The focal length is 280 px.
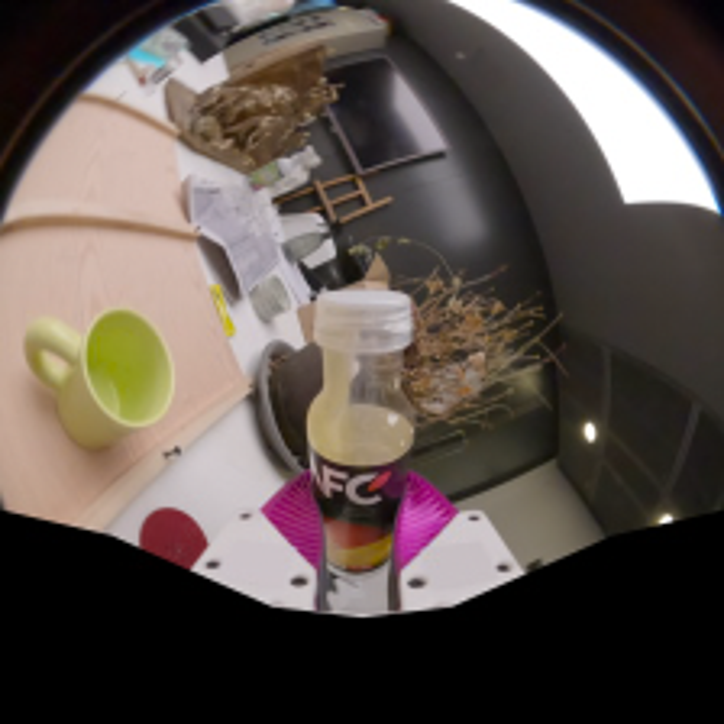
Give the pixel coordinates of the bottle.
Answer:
(360, 415)

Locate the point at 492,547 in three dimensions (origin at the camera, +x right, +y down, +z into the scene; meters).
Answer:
(0.042, 0.061, 0.069)

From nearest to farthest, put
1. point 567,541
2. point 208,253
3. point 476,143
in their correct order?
point 208,253 < point 476,143 < point 567,541

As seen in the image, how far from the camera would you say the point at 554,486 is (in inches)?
113.39

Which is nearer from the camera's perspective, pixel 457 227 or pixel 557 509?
pixel 457 227

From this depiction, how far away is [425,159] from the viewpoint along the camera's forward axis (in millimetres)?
2006

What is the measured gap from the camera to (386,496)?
10.5cm

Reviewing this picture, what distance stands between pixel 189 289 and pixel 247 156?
22.19 inches

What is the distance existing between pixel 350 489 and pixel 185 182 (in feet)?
1.739

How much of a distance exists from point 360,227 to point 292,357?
2.080 meters

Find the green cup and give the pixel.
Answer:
[108, 376]

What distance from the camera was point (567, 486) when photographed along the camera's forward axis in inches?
108.76

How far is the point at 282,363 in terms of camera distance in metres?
0.486

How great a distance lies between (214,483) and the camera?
0.268m

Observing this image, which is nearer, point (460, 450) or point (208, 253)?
point (208, 253)

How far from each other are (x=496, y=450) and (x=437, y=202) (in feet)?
9.432

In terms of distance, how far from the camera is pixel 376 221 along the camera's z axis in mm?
2206

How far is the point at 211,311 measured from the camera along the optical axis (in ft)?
1.247

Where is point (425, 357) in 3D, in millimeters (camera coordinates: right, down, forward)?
(105, -6, 476)
